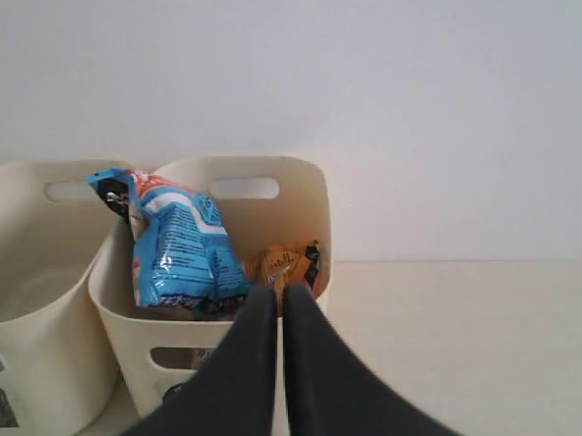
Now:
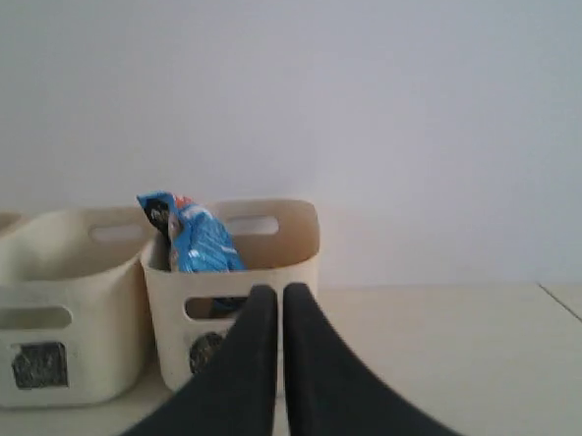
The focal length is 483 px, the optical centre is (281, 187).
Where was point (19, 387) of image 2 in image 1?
out of view
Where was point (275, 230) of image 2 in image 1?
[275, 194]
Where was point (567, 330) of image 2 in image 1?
out of view
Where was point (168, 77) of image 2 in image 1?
out of view
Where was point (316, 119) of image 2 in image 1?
[330, 55]
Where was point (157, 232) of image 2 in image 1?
[118, 219]
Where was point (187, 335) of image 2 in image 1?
[157, 383]
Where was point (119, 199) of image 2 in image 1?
[77, 154]
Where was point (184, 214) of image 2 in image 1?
[148, 205]
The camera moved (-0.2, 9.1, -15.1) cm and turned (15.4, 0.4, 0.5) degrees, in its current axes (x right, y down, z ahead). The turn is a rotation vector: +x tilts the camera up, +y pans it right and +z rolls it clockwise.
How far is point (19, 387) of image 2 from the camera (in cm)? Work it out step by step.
Match in image 1: out of view, so can't triangulate
Depth by eye ≈ 46.4 cm
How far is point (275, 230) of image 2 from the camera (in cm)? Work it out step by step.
Match in image 1: (275, 194)
Lens distortion: small
With the camera's turn undone = (275, 194) rotated by (-15.4, -0.4, -0.5) degrees = (272, 328)
Parallax in y = 328 - 230 = 98 px
Pixels from centre = 328 - 187 = 141 px
Depth = (focal length · move down - pixels from centre · move ahead) / parallax = (483 · 9.1 - 141 · (-15.1)) / 98 = (4395.3 - (-2129.1)) / 98 = 6524.4 / 98 = 66.6 cm
